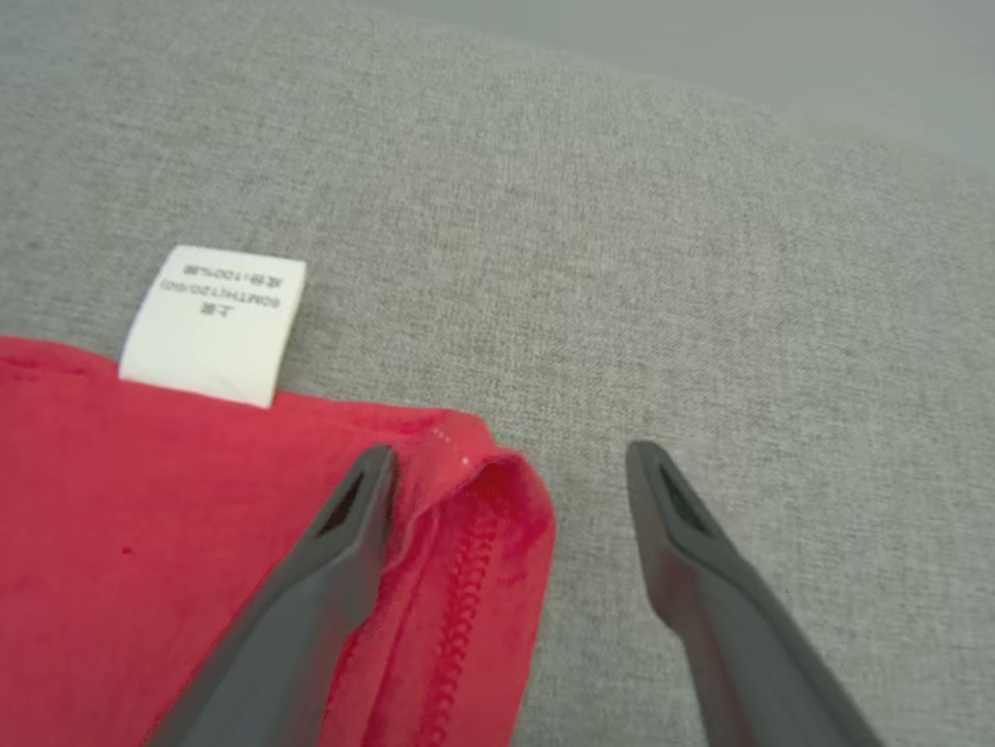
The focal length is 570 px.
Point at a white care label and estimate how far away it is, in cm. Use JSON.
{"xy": [214, 320], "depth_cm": 10.9}
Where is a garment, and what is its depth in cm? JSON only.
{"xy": [29, 517], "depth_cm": 9.4}
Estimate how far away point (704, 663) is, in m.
0.07
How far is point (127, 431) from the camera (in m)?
0.10
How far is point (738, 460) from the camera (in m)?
0.13
